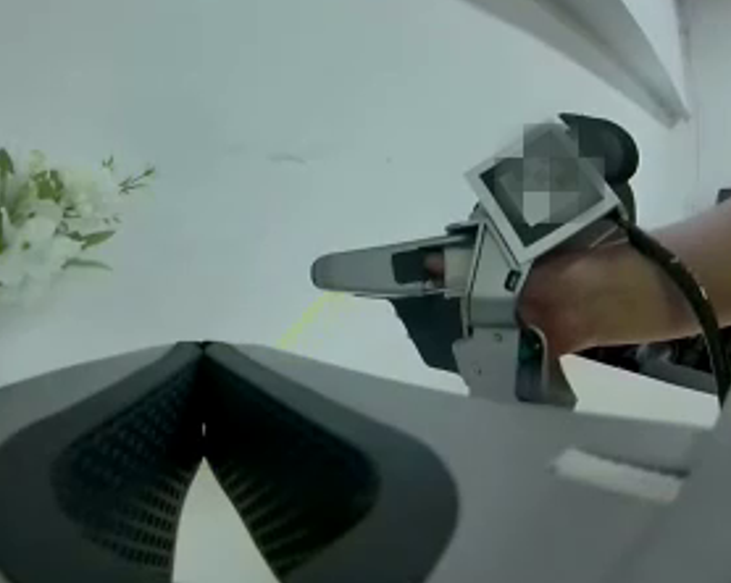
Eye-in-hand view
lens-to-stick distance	53 cm
